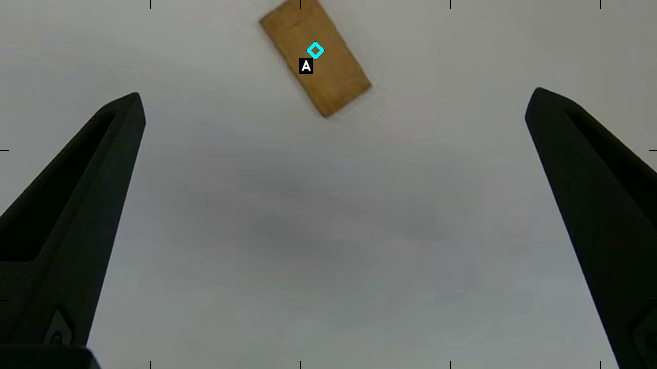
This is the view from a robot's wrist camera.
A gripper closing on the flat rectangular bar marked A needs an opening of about 34 mm.
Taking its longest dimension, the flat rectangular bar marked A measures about 65 mm.
